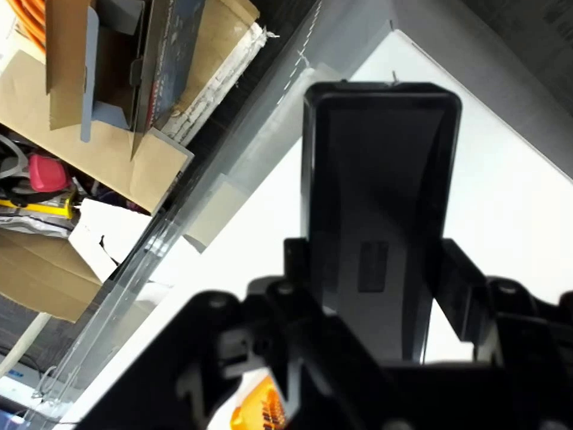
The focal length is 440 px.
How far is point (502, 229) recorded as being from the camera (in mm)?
296

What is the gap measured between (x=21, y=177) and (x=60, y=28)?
49.2cm

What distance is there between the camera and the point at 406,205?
14.9 cm

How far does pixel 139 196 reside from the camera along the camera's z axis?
1042 millimetres

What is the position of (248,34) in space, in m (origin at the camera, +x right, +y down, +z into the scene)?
(-0.099, -0.460, 1.122)

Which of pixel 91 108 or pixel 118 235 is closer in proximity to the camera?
pixel 91 108

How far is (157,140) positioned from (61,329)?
4.566 feet

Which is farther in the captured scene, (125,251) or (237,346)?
(125,251)

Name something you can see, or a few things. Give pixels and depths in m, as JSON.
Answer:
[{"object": "eraser", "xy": [379, 179], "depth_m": 0.145}]

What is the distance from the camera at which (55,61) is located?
76.4 centimetres

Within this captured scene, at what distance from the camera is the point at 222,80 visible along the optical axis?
1.198 metres

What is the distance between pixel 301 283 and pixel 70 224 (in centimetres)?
122.0

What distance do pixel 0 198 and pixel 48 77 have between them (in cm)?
46.1

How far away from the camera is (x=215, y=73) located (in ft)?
3.905

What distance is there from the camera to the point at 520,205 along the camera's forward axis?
28.2 centimetres

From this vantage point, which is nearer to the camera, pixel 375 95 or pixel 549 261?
pixel 375 95

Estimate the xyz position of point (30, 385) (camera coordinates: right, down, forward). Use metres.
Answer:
(-1.320, 0.878, 2.260)

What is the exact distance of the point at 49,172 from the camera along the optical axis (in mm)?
1031
